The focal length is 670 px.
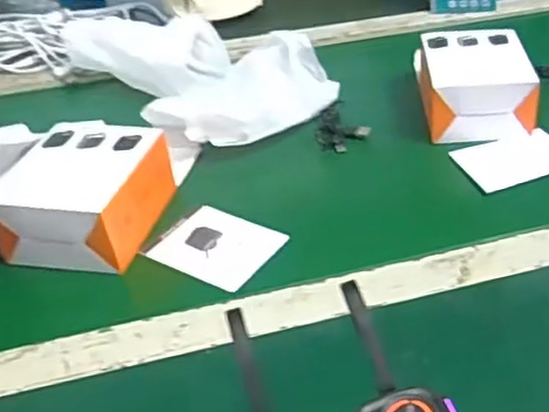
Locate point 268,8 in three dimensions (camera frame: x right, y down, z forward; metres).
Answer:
(-0.006, -0.271, 0.928)

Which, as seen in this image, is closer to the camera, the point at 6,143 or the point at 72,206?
the point at 72,206

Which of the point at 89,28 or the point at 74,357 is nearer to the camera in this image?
the point at 74,357

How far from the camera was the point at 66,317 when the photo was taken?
0.573 metres

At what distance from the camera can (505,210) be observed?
694mm

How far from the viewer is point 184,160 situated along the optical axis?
0.661 m

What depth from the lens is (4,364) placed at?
1.590ft

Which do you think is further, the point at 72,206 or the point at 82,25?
the point at 82,25

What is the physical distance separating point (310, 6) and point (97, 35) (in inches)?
12.54

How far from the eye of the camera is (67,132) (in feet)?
1.980

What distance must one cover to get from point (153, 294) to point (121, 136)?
0.438 ft

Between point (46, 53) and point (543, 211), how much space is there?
0.600 metres

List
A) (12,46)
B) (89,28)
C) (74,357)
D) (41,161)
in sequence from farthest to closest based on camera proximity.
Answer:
1. (12,46)
2. (89,28)
3. (41,161)
4. (74,357)

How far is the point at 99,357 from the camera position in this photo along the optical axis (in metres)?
0.473

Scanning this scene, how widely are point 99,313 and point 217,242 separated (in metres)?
0.111

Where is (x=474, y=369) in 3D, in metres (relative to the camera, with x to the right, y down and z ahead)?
(0.129, 0.105, 0.420)

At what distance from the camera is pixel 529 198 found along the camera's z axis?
27.14 inches

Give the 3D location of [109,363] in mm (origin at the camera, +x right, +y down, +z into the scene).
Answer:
(-105, 103, 469)

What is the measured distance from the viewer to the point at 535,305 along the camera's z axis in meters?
0.458

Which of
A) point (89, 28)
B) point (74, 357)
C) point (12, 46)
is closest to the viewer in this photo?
point (74, 357)

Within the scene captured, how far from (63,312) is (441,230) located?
0.372 m

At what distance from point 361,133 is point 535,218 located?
0.218m

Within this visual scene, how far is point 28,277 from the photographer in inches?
22.48
